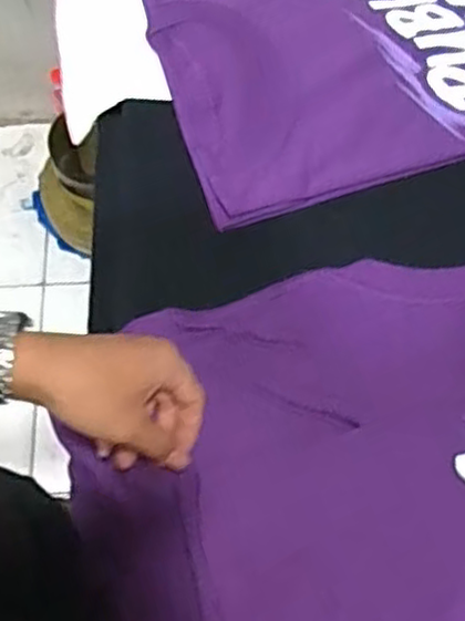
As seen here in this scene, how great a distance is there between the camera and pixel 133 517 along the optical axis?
598mm

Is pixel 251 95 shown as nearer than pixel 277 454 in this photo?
No

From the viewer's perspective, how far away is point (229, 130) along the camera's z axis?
676 mm

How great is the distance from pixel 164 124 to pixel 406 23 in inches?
9.76

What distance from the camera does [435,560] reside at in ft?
1.859

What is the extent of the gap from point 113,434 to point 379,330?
0.243 metres

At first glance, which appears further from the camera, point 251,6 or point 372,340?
point 251,6

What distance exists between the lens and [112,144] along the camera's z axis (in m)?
0.712

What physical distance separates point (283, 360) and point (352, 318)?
67 mm

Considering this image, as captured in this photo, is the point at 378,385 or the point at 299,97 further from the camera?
the point at 299,97

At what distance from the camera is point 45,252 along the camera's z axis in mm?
1514

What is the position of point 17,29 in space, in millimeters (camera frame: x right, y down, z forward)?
(-364, -475, 1271)

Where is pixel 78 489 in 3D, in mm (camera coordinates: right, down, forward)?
(-120, 139, 624)

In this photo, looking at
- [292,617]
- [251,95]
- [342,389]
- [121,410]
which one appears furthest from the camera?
[251,95]

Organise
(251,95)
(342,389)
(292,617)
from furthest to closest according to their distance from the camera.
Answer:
1. (251,95)
2. (342,389)
3. (292,617)

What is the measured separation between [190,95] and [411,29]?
21.8 centimetres

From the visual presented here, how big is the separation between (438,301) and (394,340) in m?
0.053

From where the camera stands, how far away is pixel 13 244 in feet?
4.991

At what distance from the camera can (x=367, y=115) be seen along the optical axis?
67.8 cm

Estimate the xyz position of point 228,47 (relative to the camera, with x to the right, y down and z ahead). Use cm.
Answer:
(-0.4, -24.6, 69.4)

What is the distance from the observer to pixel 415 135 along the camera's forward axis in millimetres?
668

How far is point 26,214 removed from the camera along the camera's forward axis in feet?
4.928

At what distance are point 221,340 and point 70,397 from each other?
0.170 m
